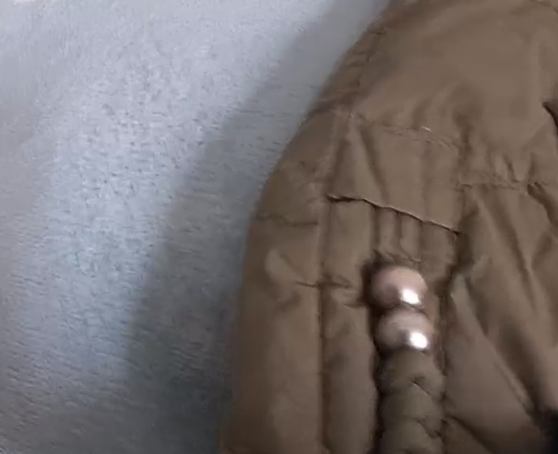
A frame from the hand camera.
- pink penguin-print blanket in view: false
